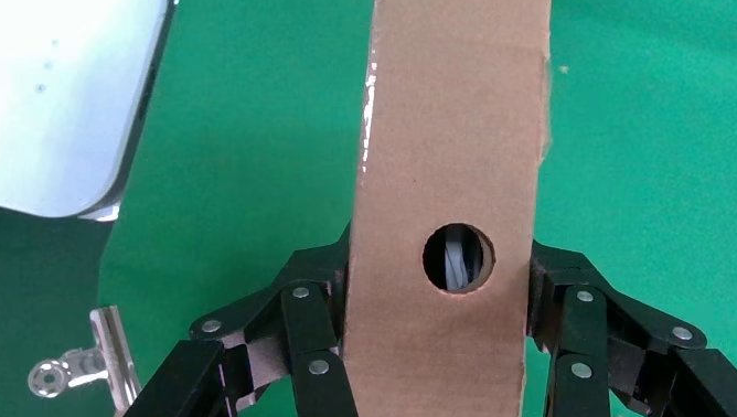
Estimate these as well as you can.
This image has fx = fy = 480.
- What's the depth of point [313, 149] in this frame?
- Roughly 39 centimetres.
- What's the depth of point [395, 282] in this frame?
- Roughly 13 centimetres.
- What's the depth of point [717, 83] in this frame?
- Roughly 38 centimetres.
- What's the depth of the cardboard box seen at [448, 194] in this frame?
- Roughly 13 centimetres.
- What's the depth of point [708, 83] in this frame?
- Roughly 38 centimetres.
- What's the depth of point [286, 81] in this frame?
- Roughly 40 centimetres.
